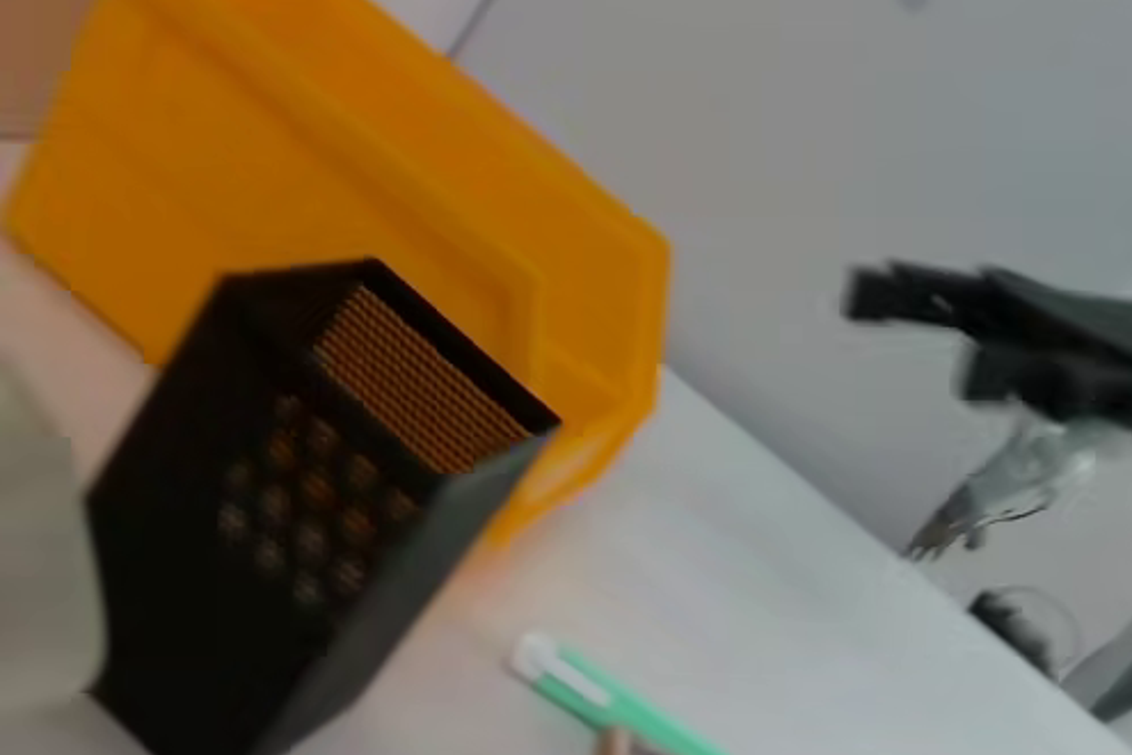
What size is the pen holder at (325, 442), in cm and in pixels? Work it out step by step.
True size ≈ 12.9 cm
Opposite edges: (117, 718), (428, 305)
Size in the image = √((428 − 117)² + (718 − 305)²) = 517 px
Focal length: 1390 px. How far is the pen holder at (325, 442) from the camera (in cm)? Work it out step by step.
Depth = focal length × true size / size in the image = 1390 × 12.9 / 517 = 34.7 cm
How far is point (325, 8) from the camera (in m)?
0.551
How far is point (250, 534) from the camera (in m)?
0.328
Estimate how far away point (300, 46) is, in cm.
55.4
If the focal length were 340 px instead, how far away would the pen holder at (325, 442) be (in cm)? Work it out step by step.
Depth = focal length × true size / size in the image = 340 × 12.9 / 517 = 8.5 cm
